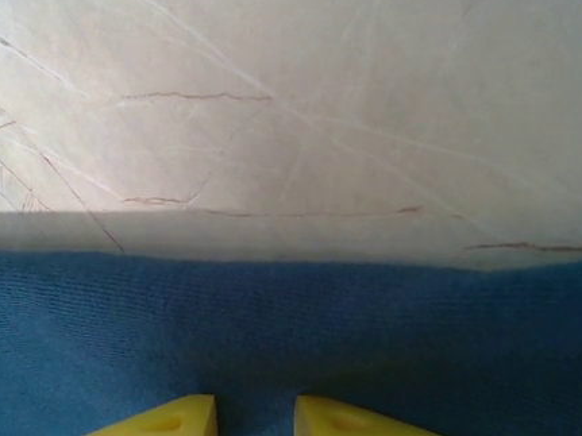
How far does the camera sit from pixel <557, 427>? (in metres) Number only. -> 0.073
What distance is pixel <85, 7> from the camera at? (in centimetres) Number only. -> 7.3
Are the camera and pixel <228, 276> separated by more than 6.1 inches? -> No.
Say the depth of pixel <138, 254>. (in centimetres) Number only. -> 9.1
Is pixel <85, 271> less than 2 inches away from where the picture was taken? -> No.
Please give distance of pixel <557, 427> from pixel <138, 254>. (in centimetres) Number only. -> 6.8
